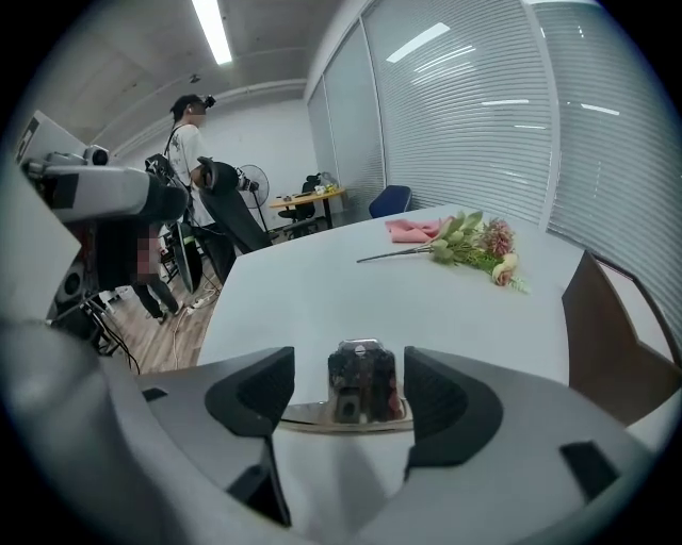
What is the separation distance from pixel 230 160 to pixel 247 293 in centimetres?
362.5

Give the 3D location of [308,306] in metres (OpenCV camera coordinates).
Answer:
(-0.055, 0.052, 0.242)

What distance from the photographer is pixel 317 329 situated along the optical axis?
0.20m

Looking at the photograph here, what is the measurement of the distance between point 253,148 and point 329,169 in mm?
1660

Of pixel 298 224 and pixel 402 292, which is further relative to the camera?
pixel 298 224

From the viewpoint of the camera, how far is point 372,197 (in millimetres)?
1501

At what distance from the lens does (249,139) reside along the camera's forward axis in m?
2.29

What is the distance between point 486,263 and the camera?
0.775ft

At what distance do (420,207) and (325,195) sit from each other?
42.18 inches

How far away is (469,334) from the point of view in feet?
0.51

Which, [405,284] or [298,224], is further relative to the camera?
[298,224]

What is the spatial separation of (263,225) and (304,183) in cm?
116.9

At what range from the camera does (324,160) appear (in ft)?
7.96

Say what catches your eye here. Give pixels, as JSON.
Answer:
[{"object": "person", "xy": [191, 181]}]

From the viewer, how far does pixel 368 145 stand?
4.032ft

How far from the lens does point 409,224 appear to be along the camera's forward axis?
0.42 meters

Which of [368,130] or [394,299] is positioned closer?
[394,299]

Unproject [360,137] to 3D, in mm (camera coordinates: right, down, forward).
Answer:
(156, -1283, 1279)
